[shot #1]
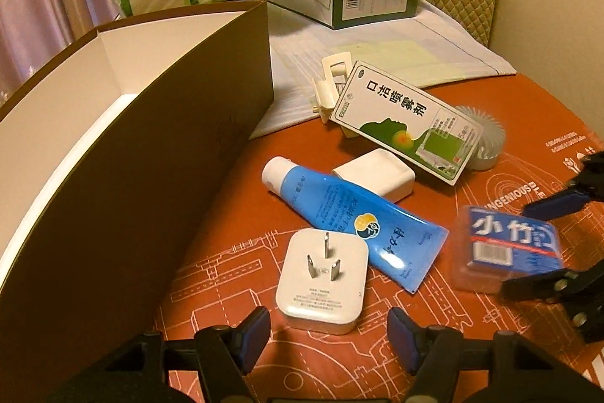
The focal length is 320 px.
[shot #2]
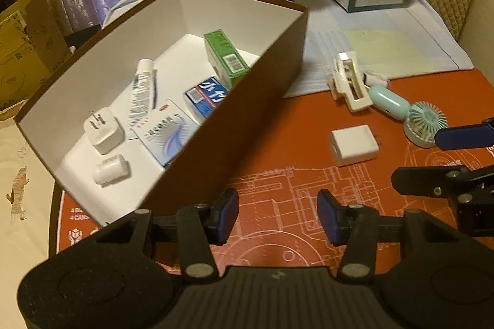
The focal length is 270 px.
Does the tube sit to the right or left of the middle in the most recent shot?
Left.
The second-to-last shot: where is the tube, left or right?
Right.
